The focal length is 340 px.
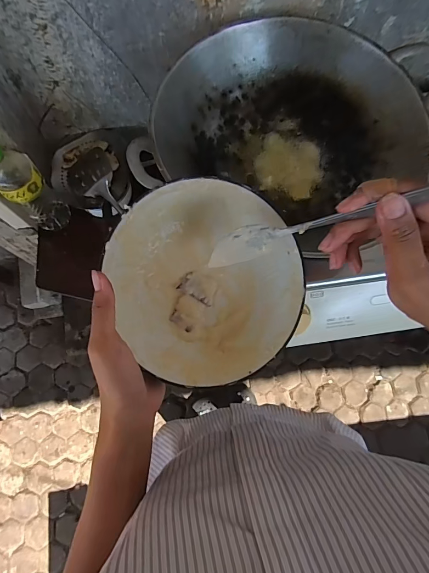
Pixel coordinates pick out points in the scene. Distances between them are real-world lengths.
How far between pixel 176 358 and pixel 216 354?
0.037m

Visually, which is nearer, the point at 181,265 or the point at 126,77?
the point at 181,265

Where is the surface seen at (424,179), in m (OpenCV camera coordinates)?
(0.277, -0.142, 0.450)

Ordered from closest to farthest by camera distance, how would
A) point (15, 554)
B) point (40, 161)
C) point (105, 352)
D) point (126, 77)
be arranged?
point (105, 352) < point (126, 77) < point (40, 161) < point (15, 554)

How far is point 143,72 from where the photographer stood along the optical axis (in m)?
0.580

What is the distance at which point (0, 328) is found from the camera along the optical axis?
4.442 feet

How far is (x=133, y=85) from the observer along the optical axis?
0.603 meters

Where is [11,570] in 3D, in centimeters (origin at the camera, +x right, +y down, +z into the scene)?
(-70.3, 97.9, 115.8)

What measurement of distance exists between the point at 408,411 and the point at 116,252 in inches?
57.73

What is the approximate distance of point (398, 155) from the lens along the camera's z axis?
1.597ft

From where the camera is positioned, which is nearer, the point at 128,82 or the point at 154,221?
the point at 154,221

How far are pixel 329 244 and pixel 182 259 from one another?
0.140m

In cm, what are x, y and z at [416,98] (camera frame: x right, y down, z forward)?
(27.9, -26.1, 46.8)

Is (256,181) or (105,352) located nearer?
(105,352)

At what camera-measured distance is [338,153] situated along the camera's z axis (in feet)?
1.768

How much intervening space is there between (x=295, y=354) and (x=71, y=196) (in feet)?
3.284

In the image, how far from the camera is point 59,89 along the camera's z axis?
59.5 centimetres

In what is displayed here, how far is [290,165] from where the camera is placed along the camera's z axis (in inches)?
20.74

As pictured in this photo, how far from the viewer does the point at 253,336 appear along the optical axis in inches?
12.51

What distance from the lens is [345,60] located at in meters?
0.502

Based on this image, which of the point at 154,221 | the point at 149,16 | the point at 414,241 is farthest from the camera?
the point at 149,16

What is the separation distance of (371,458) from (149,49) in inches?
24.91

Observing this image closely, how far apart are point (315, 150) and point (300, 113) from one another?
0.075 metres
